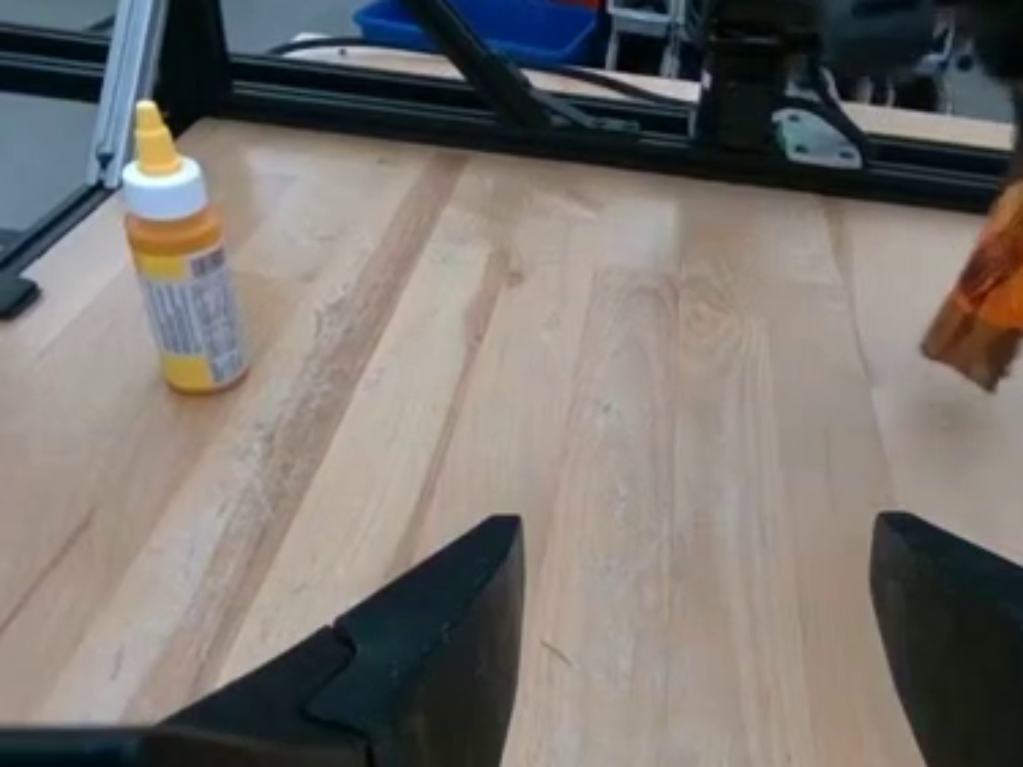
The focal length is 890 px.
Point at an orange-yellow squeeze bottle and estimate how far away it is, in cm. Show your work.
Pixel: (173, 219)
Opposite edges: (140, 102), (214, 387)
Size in pixels = sqrt((214 - 140)^2 + (387 - 102)^2) = 294 px
Actual size ≈ 11.5 cm
Distance = focal length * actual size / size in pixels = 890 * 11.5 / 294 = 34.8 cm
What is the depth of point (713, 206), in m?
0.562
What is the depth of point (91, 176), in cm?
50.6
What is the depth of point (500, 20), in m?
2.150
